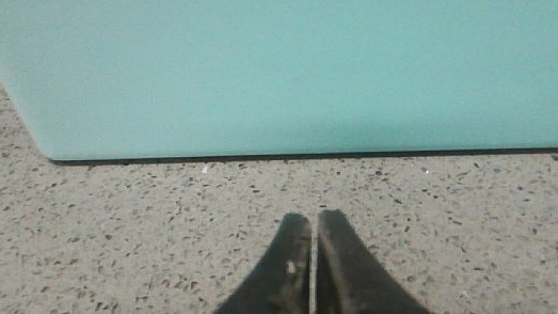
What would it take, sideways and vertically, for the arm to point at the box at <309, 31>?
Right 1 mm / up 39 mm
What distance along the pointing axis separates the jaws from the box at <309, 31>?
82 mm
